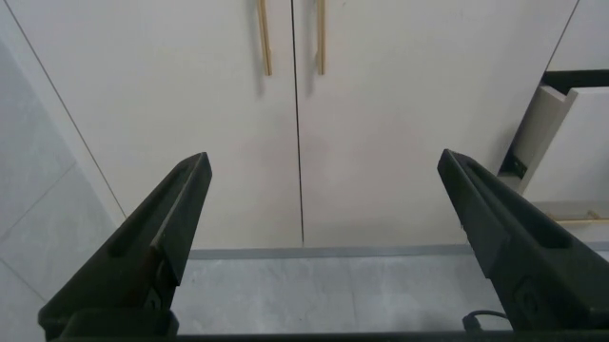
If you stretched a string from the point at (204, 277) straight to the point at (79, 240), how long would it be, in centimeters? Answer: Roughly 32.5cm.
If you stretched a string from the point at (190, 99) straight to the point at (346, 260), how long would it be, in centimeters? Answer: Roughly 59.2cm.
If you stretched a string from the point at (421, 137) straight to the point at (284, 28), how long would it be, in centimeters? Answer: Roughly 30.9cm.
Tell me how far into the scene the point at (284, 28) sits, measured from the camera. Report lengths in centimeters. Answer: Roughly 45.1cm.
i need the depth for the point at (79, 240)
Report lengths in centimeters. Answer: I'd say 60.8cm.
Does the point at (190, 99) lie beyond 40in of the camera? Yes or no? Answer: no
